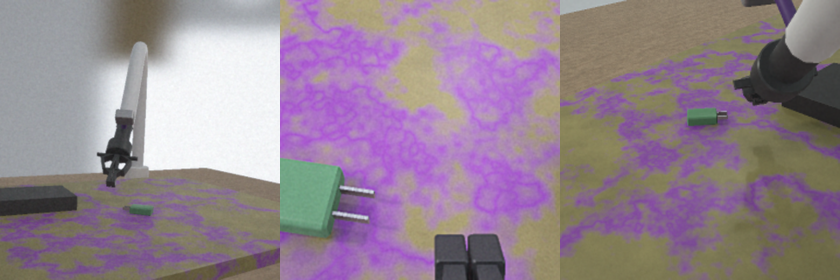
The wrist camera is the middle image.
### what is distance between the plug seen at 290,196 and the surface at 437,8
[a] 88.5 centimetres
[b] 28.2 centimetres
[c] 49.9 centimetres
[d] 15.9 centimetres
d

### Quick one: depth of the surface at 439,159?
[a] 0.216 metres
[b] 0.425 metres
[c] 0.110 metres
a

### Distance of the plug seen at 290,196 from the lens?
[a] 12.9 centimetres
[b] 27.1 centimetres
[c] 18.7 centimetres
c

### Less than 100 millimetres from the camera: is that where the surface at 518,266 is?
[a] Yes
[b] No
b

